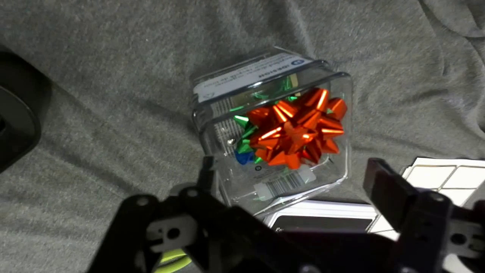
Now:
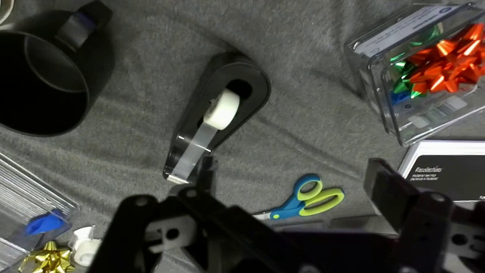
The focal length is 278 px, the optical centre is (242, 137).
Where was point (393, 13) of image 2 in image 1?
[253, 51]
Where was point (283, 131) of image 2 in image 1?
[108, 175]
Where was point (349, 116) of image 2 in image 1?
hidden
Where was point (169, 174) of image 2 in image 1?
out of view
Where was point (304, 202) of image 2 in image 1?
hidden
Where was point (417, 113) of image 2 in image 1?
[265, 179]
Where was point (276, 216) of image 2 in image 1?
out of view
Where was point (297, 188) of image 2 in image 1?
hidden
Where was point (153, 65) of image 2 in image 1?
out of view
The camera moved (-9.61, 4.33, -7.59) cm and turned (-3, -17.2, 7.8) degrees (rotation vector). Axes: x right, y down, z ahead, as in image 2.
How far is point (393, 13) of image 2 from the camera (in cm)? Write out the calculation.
In image 1: (253, 51)
Lens distortion: small
With the camera's turn undone = (253, 51) rotated by (3, 17.2, -7.8) degrees = (327, 23)
Shift in x = 327 - 393 = -66 px
Pixels from centre = 327 - 242 = 85 px
Depth = (focal length × move right - pixels from centre × move ahead) / shift = (278 × (-9.61) - 85 × (-7.59)) / (-66) = (-2671.58 - (-645.15)) / (-66) = -2026.43 / (-66) = 30.7 cm
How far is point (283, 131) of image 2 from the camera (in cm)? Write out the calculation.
In image 1: (108, 175)
Lens distortion: small
With the camera's turn undone = (108, 175) rotated by (3, 17.2, -7.8) degrees = (205, 168)
Shift in x = 205 - 283 = -78 px
Pixels from centre = 205 - 242 = -37 px
Depth = (focal length × move right - pixels from centre × move ahead) / shift = (278 × (-9.61) - (-37) × (-7.59)) / (-78) = (-2671.58 - 280.83) / (-78) = -2952.41 / (-78) = 37.9 cm
